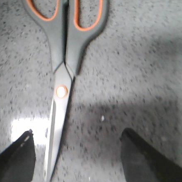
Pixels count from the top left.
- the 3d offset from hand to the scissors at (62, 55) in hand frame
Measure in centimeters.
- left 1.4 centimetres, then up 3.6 centimetres, then forward 8.0 centimetres
